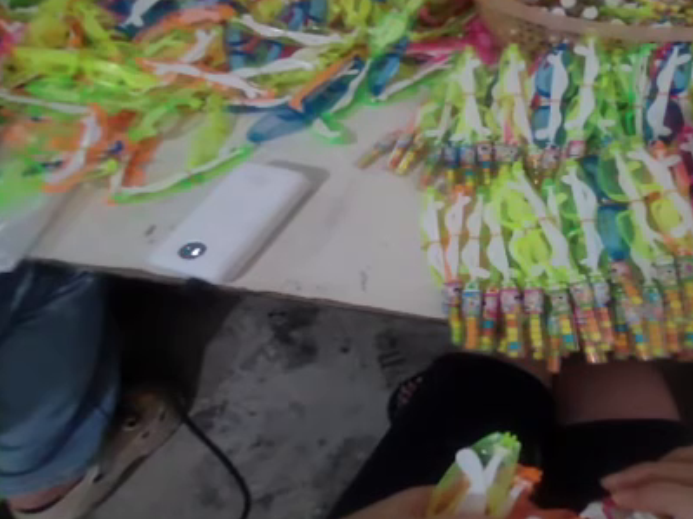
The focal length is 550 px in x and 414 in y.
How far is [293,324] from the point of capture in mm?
1075

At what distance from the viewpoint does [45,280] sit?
0.758m

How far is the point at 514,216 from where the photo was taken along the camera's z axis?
16.27 inches

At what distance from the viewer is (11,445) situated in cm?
83.6

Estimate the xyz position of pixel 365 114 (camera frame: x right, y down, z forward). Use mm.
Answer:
(24, -207, 589)

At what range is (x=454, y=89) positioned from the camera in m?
0.513

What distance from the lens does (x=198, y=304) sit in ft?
3.480

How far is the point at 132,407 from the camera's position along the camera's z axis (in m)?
0.934

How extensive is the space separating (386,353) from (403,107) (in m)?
0.605

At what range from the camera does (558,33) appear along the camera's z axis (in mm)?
461

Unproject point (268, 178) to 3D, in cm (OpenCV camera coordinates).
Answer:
(-6.3, -9.6, 51.0)

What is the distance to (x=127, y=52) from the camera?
0.617 m

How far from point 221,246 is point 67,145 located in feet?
0.756

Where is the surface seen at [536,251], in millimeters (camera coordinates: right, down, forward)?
(142, -8, 388)

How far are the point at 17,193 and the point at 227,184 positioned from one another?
188 millimetres
